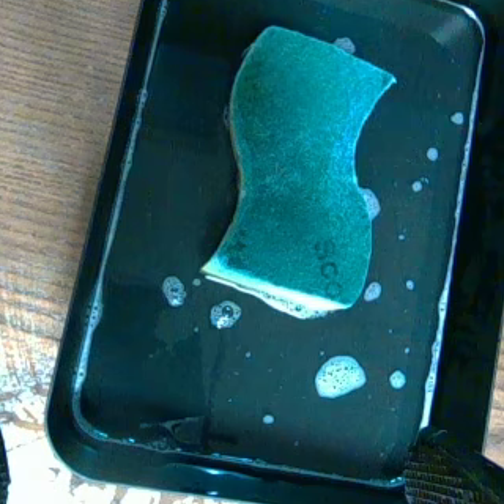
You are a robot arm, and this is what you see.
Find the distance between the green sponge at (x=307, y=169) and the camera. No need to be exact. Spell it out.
twenty-two centimetres
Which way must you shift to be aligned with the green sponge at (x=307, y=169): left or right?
right
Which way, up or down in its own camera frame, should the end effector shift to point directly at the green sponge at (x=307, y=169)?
up
